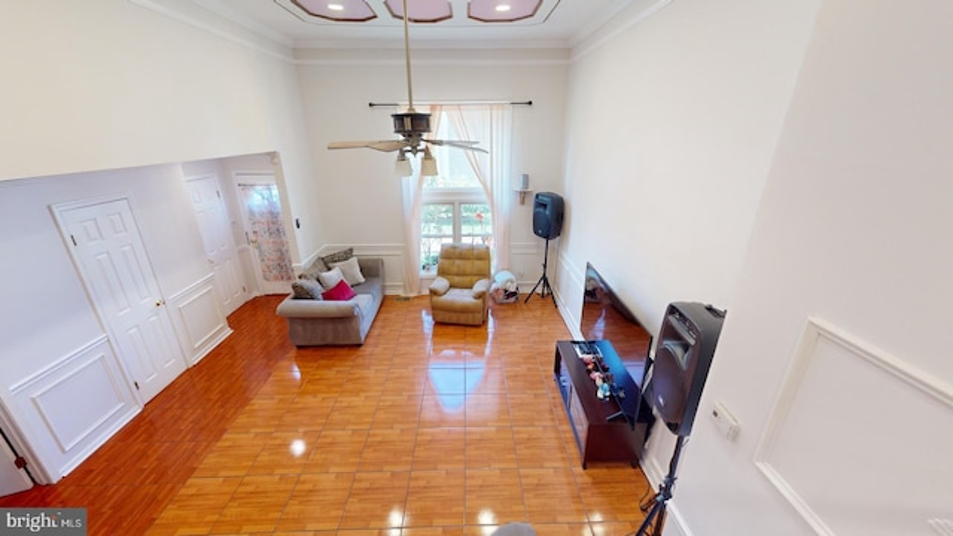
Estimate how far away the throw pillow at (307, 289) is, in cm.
401.2
